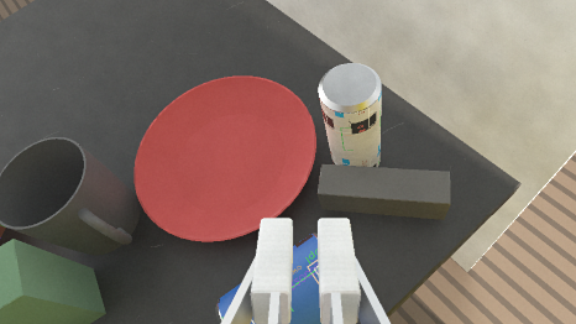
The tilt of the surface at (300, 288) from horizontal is 10 degrees.
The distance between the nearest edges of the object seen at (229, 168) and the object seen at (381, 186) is 1.2 cm.
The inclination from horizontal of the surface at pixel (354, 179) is 0 degrees.
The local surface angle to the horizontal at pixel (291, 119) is 32 degrees.
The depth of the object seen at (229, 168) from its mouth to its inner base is 2.7 cm.
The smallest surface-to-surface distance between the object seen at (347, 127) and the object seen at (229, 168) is 1.5 cm.
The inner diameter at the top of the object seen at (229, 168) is 21.2 cm.
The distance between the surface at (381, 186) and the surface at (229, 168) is 18.5 cm.
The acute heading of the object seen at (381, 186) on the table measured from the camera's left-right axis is 10 degrees.
